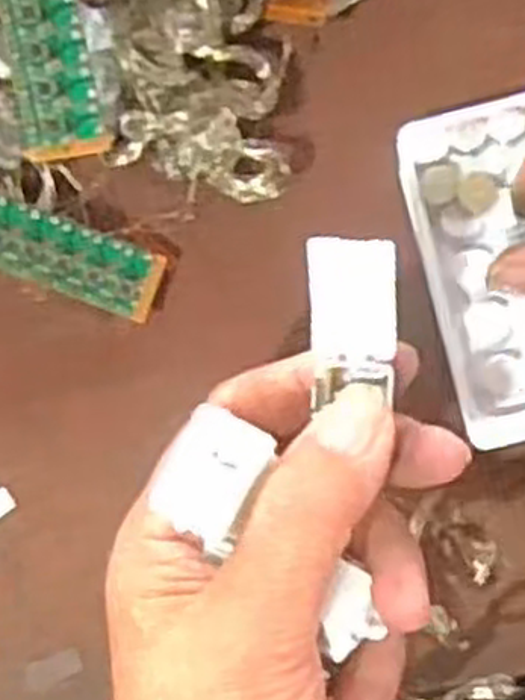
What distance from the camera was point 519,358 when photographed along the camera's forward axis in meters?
0.304

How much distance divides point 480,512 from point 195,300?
0.374 feet

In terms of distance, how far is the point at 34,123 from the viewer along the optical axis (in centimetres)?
31.4

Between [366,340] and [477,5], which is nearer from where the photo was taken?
[366,340]

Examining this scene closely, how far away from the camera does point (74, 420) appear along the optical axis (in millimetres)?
344

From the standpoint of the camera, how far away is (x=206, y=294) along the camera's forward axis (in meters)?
0.356

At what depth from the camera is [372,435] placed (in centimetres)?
24.4

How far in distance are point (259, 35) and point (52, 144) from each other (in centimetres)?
8.5

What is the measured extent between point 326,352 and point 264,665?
74 millimetres

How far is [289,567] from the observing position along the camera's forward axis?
9.17 inches

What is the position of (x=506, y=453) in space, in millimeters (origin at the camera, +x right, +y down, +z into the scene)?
(74, 31, 322)

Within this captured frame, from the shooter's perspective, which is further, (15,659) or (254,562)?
(15,659)

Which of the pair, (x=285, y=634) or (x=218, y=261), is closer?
(x=285, y=634)

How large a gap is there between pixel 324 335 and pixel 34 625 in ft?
0.476

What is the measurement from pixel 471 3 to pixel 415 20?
1.9 centimetres

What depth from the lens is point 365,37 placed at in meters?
0.362

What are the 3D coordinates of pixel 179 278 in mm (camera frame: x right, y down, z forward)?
(-27, -23, 353)

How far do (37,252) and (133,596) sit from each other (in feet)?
0.401

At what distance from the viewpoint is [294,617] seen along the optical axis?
233 mm

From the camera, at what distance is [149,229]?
0.351m

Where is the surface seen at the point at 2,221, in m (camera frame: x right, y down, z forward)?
(-0.078, -0.038, 0.335)
